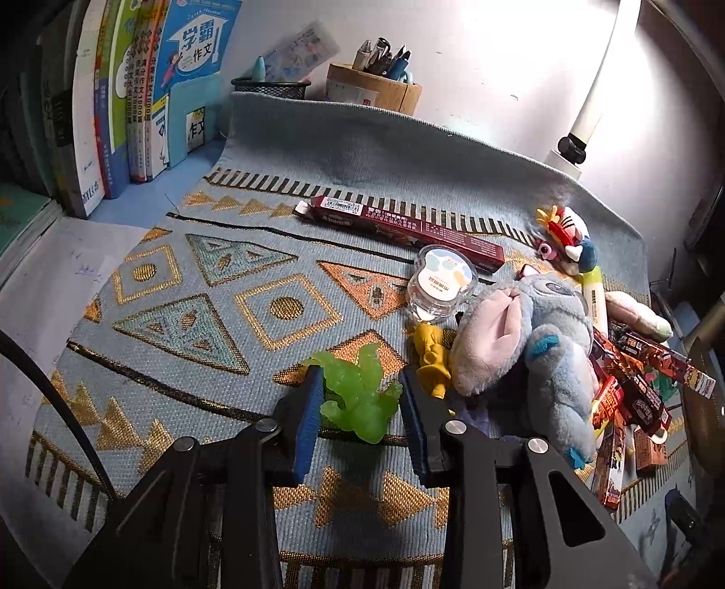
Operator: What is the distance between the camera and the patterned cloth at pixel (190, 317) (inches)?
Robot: 5.1in.
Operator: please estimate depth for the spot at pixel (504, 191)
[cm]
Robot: 24.2cm.
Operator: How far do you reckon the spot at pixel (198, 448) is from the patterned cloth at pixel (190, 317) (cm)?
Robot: 8.7cm.
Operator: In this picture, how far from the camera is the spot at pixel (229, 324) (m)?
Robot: 0.135m.
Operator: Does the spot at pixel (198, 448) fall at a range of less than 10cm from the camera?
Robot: Yes.
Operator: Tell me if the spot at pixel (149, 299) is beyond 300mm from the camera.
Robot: No.
